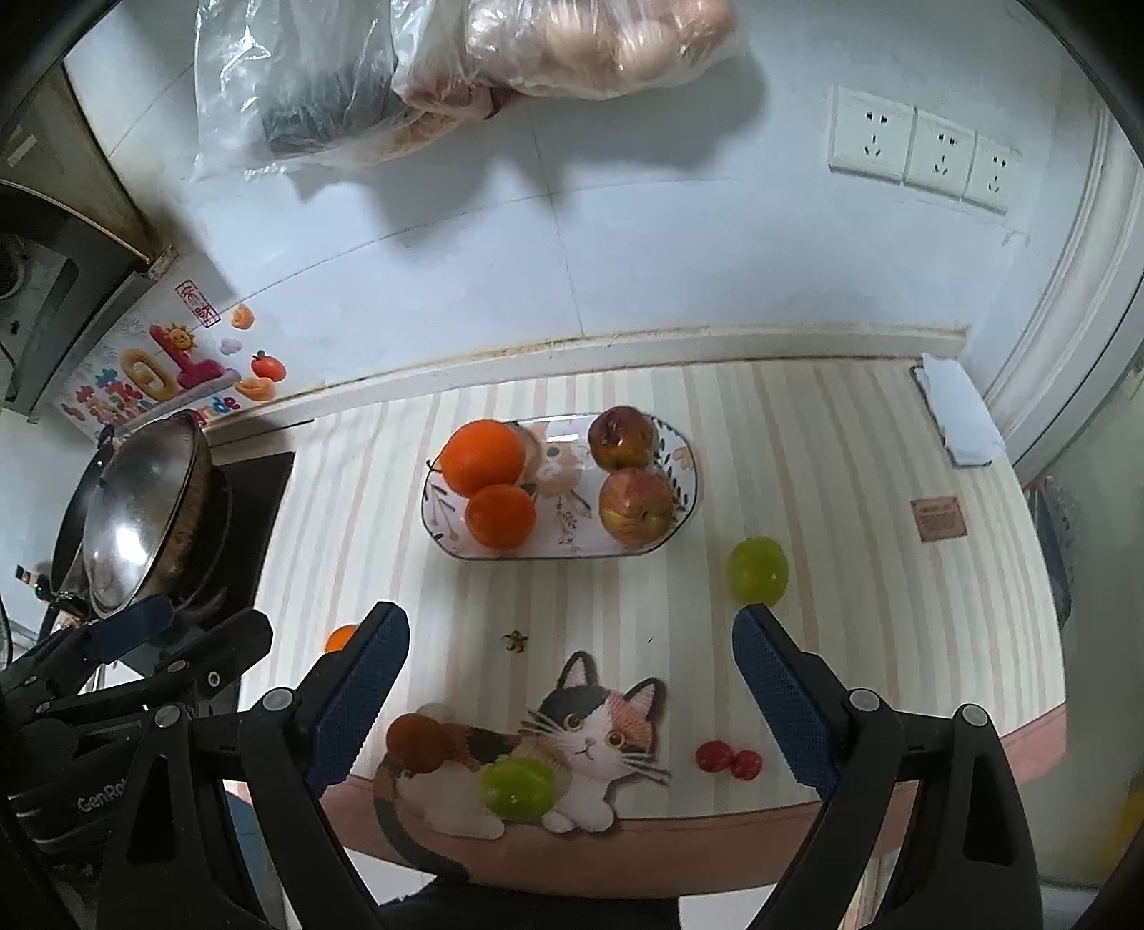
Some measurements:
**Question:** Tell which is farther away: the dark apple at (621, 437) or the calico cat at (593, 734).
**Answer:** dark apple

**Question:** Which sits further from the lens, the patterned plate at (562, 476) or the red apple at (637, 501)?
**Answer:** patterned plate

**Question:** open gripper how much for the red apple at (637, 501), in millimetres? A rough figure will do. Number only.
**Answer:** 64

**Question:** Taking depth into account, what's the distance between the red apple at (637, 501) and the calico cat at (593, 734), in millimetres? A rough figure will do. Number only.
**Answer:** 200

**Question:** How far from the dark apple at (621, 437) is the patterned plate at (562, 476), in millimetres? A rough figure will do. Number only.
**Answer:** 88

